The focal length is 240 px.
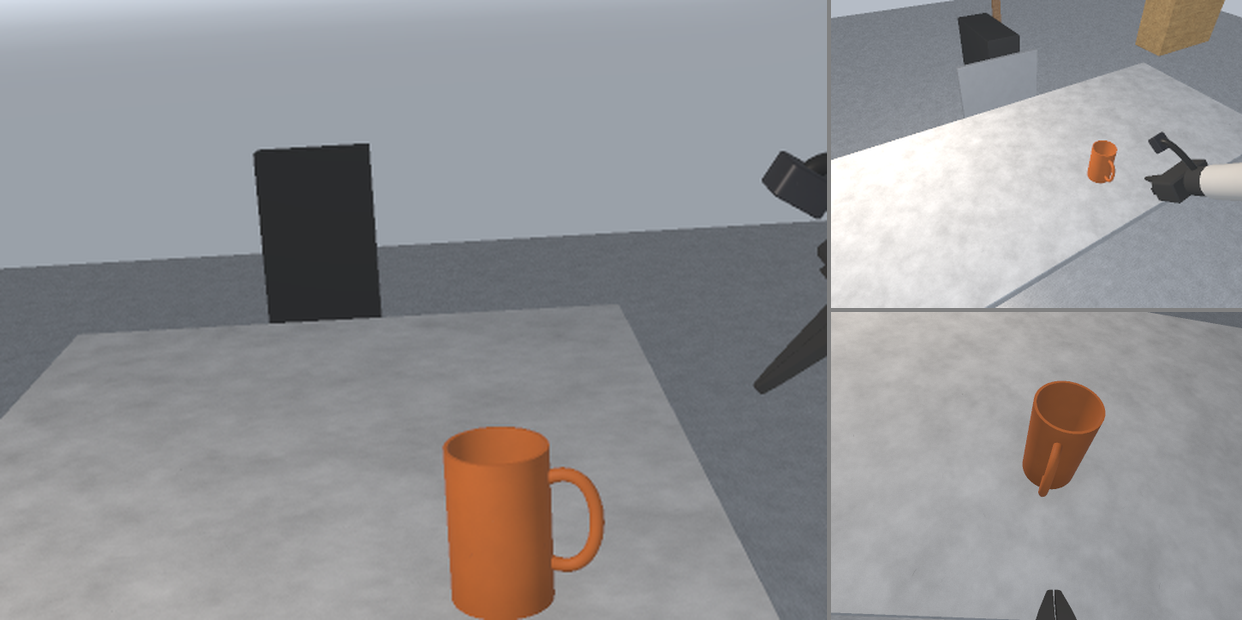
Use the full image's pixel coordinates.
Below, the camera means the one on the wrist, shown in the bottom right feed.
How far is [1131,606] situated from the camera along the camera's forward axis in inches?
10.30

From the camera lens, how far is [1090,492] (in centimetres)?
32.8

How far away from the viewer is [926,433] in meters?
0.341

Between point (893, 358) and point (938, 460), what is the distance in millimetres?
226

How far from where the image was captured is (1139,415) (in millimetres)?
425

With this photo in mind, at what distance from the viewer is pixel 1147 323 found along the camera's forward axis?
0.607 meters

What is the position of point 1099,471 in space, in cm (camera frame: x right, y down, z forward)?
(8.9, 0.8, 34.9)

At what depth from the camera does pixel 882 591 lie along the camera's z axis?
9.28 inches

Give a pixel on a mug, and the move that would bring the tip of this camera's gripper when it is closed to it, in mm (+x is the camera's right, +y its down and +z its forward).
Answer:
(1042,436), offset (-2, -91, 128)

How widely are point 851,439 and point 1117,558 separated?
36.8 centimetres

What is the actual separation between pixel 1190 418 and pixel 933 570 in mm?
466

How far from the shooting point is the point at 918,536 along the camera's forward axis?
26.7 centimetres

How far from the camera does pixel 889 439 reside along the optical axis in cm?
32.6

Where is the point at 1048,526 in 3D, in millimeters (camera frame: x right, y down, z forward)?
(15, 73, 295)

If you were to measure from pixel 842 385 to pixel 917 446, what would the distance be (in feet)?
0.537
